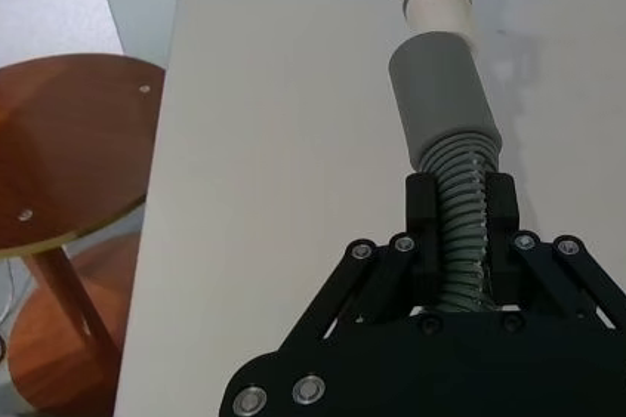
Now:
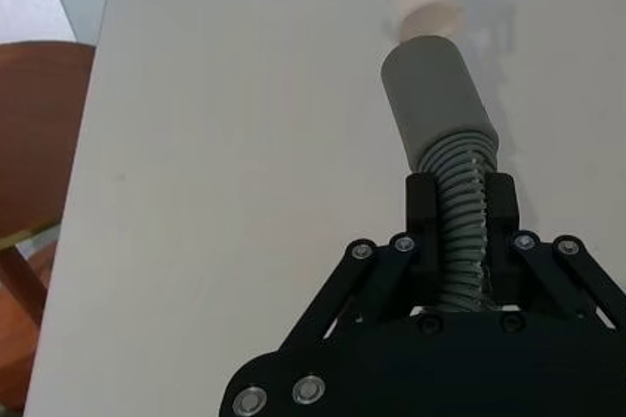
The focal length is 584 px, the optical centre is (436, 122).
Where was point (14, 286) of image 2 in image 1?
[57, 287]
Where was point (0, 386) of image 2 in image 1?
[33, 388]
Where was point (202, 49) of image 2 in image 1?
[262, 62]
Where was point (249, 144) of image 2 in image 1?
[308, 150]
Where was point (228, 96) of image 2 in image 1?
[288, 106]
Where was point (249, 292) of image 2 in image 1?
[312, 283]
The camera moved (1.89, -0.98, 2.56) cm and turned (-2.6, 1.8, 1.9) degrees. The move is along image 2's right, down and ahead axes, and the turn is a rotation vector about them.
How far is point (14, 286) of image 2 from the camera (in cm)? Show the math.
In image 1: (57, 287)
Lens distortion: too large to triangulate
Depth ~ 78.4 cm
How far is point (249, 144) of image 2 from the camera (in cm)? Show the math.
In image 1: (308, 150)
Lens distortion: small
Corrected for the turn = (308, 150) rotated by (2.6, -1.8, -1.9) degrees = (289, 128)
Shift in x = 289 - 249 = 40 px
Pixels from centre = 289 - 436 = -147 px
Depth = (focal length * move right - pixels from centre * move ahead) / shift = (584 * 1.89 - (-147) * 2.56) / 40 = (1103.76 - (-376.32)) / 40 = 1480.08 / 40 = 37.0 cm
